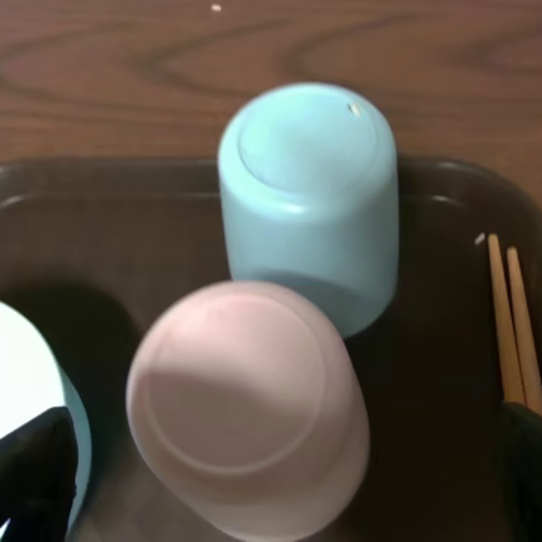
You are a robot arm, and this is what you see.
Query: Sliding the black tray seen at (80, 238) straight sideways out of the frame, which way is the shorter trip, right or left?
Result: left
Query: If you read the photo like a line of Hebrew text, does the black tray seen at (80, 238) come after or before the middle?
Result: after
